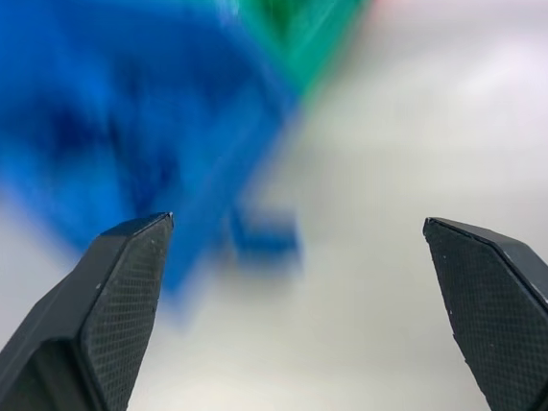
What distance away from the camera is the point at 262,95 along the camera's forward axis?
190 millimetres

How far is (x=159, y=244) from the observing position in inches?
3.57

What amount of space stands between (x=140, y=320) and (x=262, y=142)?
0.391ft

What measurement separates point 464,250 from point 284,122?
12.7 cm

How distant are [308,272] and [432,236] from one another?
81 millimetres

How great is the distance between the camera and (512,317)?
0.07 meters

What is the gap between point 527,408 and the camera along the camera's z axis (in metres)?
0.06

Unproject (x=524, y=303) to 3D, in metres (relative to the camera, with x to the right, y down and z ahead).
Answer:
(0.043, 0.017, 0.065)

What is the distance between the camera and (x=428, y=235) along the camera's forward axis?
3.99 inches

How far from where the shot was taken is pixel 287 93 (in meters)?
0.19

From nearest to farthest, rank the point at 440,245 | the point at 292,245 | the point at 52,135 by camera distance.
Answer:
the point at 440,245
the point at 292,245
the point at 52,135

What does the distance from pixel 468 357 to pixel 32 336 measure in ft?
0.27

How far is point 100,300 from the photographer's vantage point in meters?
0.06

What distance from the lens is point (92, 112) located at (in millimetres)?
231

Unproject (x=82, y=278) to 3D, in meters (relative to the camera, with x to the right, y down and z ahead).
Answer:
(-0.033, 0.013, 0.065)

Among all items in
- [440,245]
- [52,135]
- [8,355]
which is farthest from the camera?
[52,135]

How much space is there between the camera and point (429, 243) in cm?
10.1

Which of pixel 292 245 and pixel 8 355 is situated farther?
pixel 292 245

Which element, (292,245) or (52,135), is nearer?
(292,245)

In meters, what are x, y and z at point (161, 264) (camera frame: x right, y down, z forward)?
(-0.028, 0.015, 0.093)

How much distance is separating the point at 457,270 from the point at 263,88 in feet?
0.44

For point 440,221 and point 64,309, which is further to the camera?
point 440,221
